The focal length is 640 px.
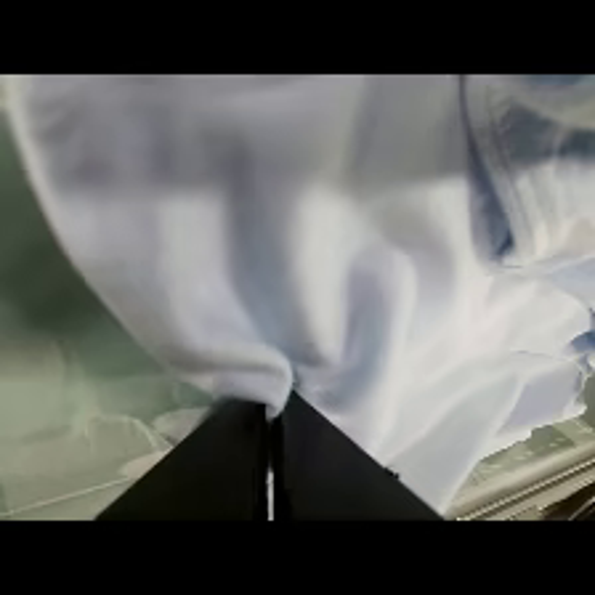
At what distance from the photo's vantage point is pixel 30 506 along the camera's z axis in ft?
0.55
